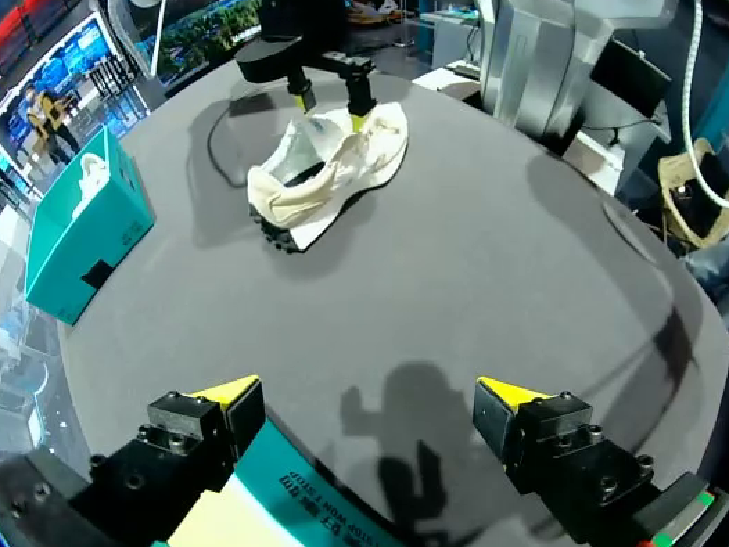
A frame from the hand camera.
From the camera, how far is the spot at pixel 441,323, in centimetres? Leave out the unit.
32.2
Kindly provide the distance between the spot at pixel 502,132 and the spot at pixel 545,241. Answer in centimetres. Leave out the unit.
24.4
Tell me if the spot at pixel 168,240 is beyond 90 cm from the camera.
no
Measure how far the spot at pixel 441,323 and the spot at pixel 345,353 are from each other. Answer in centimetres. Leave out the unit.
11.3
